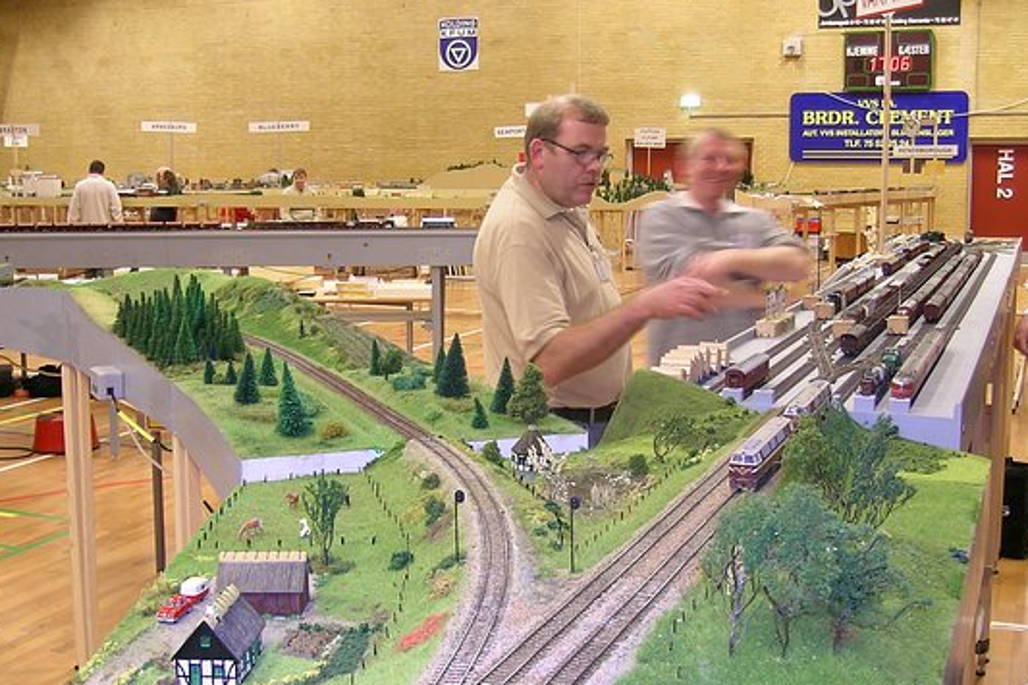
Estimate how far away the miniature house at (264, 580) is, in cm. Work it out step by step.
Edges: (217, 582), (311, 582)
True size ~ 7.6 cm
Size in the image = 311 - 217 = 94 px
Focal length ~ 1250 px
Depth = focal length * true size / size in the image = 1250 * 7.6 / 94 = 101.1 cm
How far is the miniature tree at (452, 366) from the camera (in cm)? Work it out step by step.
Edges: (454, 334), (461, 399)
True size ~ 10.1 cm
Size in the image = sqrt((461 - 454)**2 + (399 - 334)**2) = 65 px
Depth = focal length * true size / size in the image = 1250 * 10.1 / 65 = 194.2 cm
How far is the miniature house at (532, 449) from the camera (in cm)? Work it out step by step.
Edges: (532, 427), (532, 473)
True size ~ 5.5 cm
Size in the image = 473 - 427 = 46 px
Depth = focal length * true size / size in the image = 1250 * 5.5 / 46 = 149.5 cm
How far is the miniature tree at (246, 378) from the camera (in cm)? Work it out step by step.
Edges: (247, 352), (254, 404)
True size ~ 8.3 cm
Size in the image = sqrt((254 - 247)**2 + (404 - 352)**2) = 52 px
Depth = focal length * true size / size in the image = 1250 * 8.3 / 52 = 199.5 cm
